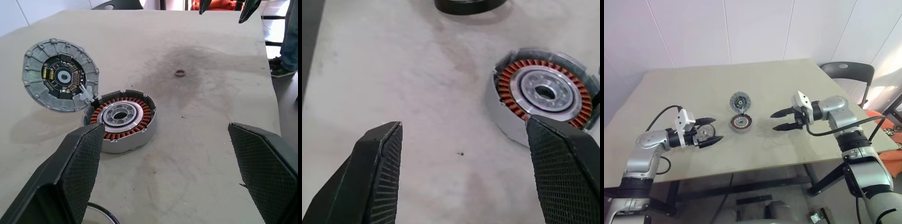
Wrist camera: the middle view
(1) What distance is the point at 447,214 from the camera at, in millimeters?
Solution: 201
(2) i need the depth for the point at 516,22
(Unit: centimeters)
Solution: 33.6
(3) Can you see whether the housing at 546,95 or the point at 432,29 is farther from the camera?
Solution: point at 432,29
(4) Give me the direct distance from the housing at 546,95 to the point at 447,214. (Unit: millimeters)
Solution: 132
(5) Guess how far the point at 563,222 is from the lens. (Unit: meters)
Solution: 0.079
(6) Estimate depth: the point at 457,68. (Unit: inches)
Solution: 11.1
